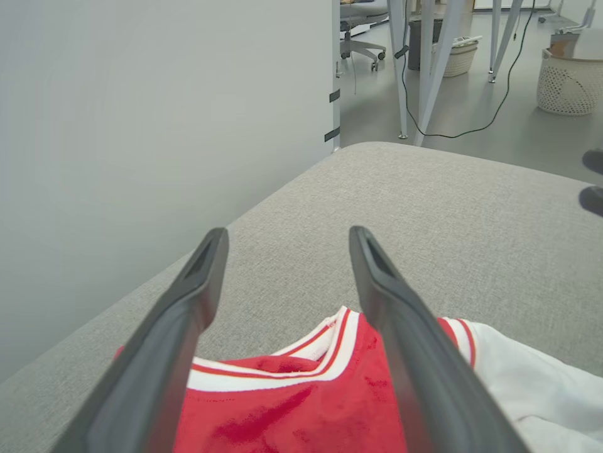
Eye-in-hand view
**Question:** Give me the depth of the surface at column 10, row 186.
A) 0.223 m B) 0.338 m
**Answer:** B

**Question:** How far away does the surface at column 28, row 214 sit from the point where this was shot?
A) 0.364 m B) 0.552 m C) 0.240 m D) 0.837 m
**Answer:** A

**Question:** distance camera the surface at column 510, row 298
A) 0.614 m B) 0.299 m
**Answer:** B

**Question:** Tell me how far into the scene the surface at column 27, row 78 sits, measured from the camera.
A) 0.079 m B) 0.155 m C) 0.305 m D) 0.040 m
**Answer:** C

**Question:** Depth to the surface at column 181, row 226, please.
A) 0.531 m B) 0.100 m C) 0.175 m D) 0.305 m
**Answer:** A

